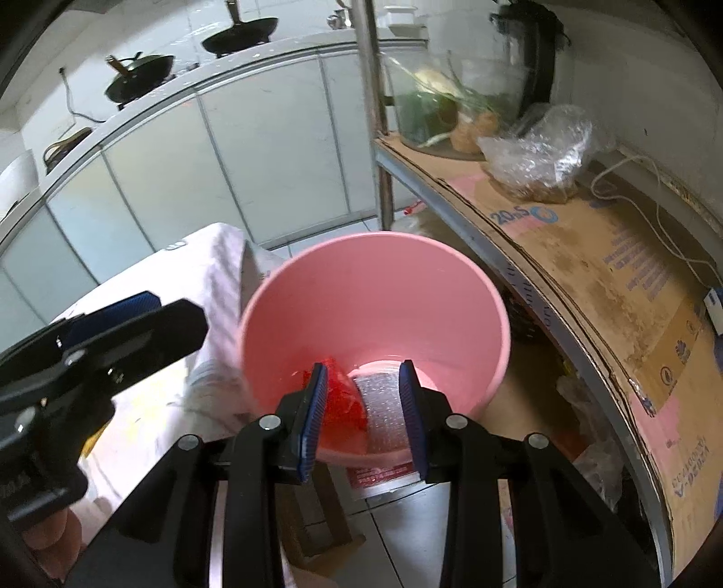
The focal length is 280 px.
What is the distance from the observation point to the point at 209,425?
17.3cm

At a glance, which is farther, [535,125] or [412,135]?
[412,135]

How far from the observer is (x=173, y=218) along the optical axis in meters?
0.823

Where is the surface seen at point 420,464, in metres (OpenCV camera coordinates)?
(0.018, 0.049, 0.072)

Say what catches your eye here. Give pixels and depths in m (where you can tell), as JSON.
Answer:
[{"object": "pink bucket", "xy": [375, 290], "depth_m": 0.321}, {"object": "red wrapper", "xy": [344, 398], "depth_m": 0.335}, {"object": "wooden stool", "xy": [316, 520]}]

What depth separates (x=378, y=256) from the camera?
0.294m

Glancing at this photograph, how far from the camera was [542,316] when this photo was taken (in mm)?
211

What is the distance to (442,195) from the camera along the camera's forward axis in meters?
0.294

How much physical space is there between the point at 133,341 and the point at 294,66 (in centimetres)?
91.8

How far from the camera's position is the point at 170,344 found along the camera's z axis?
0.074 metres

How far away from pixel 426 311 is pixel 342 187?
82.0 centimetres

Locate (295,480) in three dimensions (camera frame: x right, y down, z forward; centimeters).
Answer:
(-1.8, 5.0, 6.4)

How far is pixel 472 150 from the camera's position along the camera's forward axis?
32.7cm

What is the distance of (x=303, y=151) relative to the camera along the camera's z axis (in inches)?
33.02

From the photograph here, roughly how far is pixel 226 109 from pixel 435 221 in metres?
0.728

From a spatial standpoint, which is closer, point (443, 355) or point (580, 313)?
point (580, 313)

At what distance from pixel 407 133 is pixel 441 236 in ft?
0.618

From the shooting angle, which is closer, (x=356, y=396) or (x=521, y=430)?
(x=356, y=396)
